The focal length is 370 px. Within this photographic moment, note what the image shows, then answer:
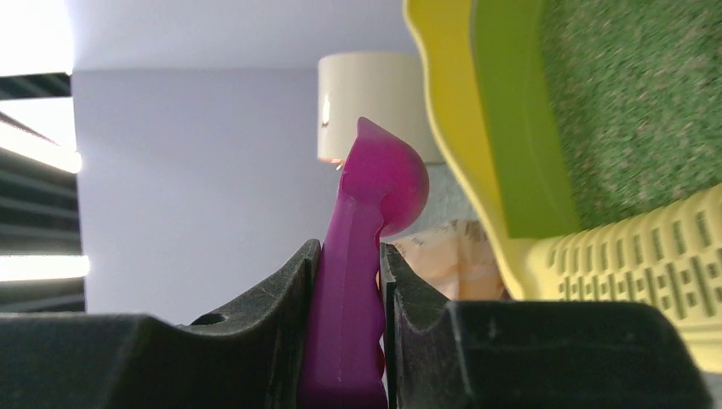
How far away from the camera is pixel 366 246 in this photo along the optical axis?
13.5 centimetres

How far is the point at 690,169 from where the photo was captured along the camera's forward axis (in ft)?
0.722

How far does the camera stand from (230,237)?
0.960 m

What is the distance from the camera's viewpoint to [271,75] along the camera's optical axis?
0.988 meters

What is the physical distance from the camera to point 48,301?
8.749 ft

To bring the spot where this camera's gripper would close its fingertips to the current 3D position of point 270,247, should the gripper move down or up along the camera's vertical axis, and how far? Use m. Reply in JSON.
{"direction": "down", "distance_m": 0.098}

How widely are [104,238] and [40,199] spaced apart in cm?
259.5

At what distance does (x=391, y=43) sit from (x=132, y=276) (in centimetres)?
87.4

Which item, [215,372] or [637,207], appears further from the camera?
[637,207]

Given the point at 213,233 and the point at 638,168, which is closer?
the point at 638,168

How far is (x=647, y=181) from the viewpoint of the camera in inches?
9.74

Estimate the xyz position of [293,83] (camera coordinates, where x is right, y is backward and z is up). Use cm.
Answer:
(-20.0, -99.3, 32.0)

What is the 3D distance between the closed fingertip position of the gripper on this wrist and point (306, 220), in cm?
84.2

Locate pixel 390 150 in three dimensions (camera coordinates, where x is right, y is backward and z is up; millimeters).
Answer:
(12, -188, 27)

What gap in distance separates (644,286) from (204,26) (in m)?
0.844

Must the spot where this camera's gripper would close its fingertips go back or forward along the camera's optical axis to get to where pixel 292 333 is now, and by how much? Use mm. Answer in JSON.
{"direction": "back", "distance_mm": 64}

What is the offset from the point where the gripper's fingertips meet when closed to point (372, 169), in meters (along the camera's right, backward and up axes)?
(0.008, -0.030, 0.034)

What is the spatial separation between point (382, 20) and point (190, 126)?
56.4cm

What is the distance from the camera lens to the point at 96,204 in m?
0.945

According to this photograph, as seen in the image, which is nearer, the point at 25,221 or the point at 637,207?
the point at 637,207

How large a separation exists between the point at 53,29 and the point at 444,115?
0.845 metres

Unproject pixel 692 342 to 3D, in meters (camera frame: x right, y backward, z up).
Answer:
(0.143, -0.160, -0.061)

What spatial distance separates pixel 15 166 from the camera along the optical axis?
102.33 inches

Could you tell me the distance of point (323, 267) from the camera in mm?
126

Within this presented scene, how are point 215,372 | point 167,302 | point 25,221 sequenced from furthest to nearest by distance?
point 25,221, point 167,302, point 215,372

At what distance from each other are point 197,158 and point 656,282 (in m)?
0.990

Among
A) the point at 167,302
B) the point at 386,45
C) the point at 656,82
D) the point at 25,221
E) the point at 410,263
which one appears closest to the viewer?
the point at 656,82
